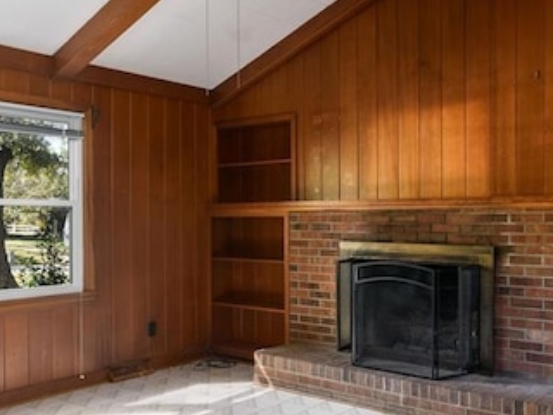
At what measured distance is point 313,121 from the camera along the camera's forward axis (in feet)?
16.0

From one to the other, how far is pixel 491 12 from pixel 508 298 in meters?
1.87

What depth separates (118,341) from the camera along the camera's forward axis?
478 cm

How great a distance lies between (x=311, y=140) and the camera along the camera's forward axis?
4883mm

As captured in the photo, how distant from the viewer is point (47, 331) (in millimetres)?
4338

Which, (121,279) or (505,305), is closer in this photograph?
(505,305)

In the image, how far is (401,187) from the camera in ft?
14.2

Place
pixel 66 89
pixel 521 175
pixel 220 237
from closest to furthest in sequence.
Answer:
pixel 521 175 < pixel 66 89 < pixel 220 237

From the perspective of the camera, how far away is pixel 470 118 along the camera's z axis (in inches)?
158

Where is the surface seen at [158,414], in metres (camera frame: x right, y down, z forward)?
(-0.76, 1.34, 3.84)

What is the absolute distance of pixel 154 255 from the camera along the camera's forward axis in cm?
508

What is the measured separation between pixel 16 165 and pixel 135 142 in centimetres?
98

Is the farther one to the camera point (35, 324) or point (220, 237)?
point (220, 237)

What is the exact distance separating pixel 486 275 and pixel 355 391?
1158 millimetres

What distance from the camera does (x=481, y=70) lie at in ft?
13.0

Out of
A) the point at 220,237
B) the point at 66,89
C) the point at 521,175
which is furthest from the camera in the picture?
the point at 220,237

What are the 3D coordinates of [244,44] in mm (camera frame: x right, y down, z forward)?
(-257, -1326, 4889)

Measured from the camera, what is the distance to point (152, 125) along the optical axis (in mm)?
5079

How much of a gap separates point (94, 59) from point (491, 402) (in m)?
3.49

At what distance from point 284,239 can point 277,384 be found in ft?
4.41

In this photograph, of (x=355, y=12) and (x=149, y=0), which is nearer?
(x=149, y=0)

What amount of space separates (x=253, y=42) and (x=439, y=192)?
1.97 metres

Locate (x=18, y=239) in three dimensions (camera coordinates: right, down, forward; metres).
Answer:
(-1.84, 0.23, 4.28)
